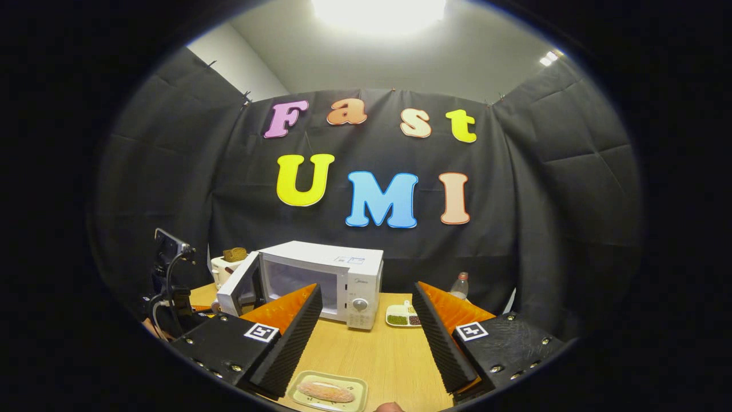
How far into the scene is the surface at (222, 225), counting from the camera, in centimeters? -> It's 89 centimeters away.
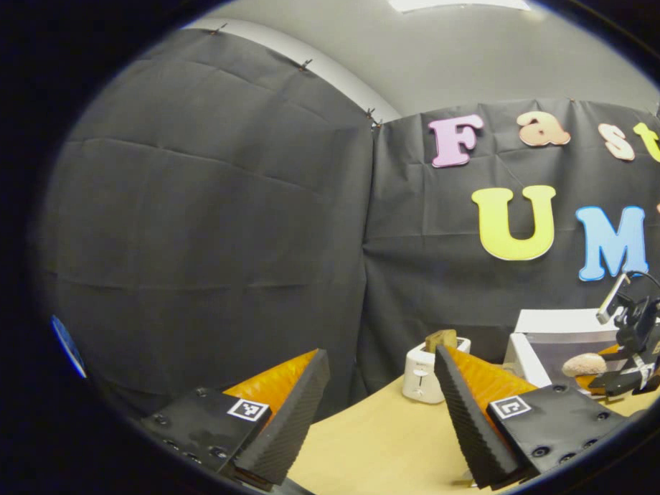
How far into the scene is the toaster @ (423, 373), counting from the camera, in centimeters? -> It's 45 centimeters away.
